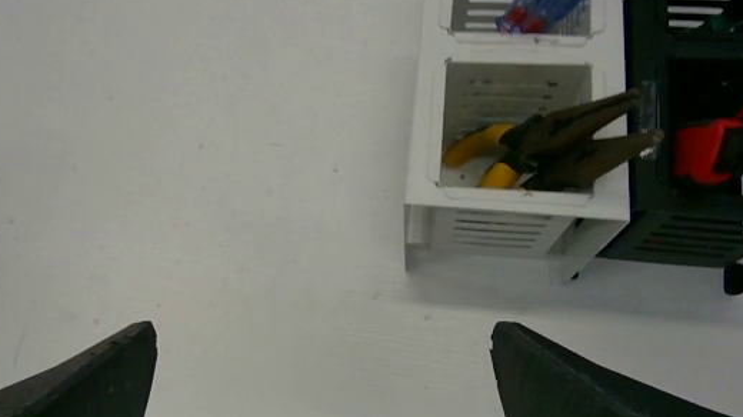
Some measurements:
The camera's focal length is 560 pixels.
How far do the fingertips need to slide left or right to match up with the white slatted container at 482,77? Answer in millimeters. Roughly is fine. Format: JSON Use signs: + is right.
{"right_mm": 87}
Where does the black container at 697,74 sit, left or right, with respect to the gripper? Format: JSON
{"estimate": "right"}
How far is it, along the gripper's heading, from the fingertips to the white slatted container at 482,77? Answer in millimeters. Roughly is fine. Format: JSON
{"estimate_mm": 188}
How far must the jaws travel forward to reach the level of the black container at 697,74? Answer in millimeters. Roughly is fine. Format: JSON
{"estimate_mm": 177}
